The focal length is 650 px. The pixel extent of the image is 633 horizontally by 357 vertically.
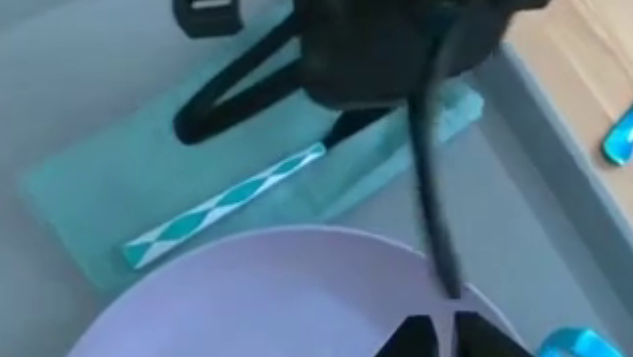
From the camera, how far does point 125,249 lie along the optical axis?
0.345 m

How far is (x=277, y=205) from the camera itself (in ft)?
1.192

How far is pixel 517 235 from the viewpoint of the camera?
366mm

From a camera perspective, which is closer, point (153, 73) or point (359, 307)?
point (359, 307)

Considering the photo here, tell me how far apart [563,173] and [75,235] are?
27.2 centimetres

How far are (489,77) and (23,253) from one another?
0.280 metres

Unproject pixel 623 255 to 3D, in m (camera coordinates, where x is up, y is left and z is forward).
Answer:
(-0.043, -0.174, 0.351)

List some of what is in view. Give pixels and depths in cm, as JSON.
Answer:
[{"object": "lavender plate", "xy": [225, 321], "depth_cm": 33.4}, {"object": "teal napkin", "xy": [249, 167], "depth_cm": 36.7}]

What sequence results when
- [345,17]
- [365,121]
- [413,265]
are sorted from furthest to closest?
1. [365,121]
2. [413,265]
3. [345,17]

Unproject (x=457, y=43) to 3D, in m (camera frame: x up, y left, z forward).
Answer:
(0.043, -0.045, 0.208)

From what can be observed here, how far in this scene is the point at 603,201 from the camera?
0.358 m

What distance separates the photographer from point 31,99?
38.0cm

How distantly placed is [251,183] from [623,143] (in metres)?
0.230

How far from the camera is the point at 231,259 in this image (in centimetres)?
33.1

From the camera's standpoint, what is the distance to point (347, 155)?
0.376m

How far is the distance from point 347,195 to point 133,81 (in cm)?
13.9

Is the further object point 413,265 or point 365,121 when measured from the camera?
point 365,121

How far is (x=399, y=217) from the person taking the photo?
14.43 inches
